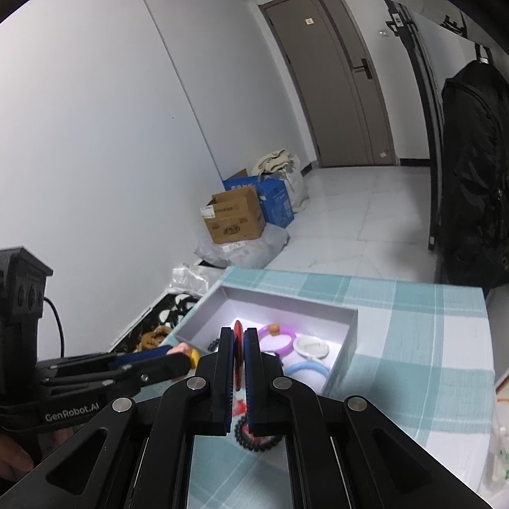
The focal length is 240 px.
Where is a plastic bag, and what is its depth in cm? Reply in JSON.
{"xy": [255, 253], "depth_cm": 113.4}
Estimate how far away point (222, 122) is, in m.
1.30
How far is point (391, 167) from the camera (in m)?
1.76
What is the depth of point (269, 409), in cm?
7.0
